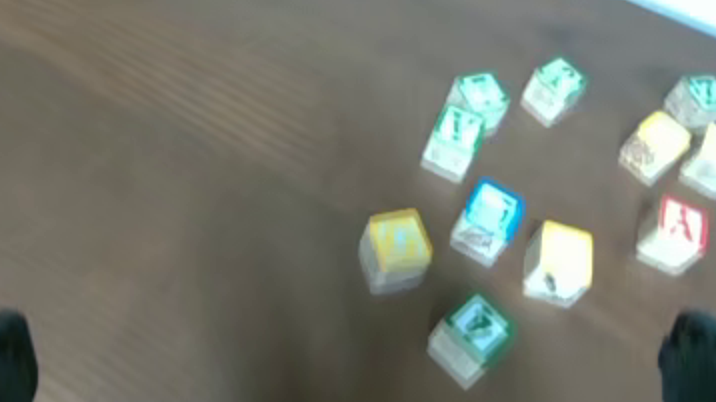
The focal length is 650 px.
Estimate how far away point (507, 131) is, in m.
0.468
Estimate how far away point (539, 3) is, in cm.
57.1
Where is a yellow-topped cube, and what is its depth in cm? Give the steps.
Pixel: (559, 257)
Edge pixels: (551, 300), (569, 226)
Span in the image = sqrt((569 - 551)^2 + (300 - 226)^2) = 76 px
Actual span: about 4.5 cm
Depth = focal length * actual span / span in the image = 650 * 4.5 / 76 = 38.5 cm
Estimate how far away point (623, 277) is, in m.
0.405
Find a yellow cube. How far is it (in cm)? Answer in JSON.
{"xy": [713, 169], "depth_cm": 44.7}
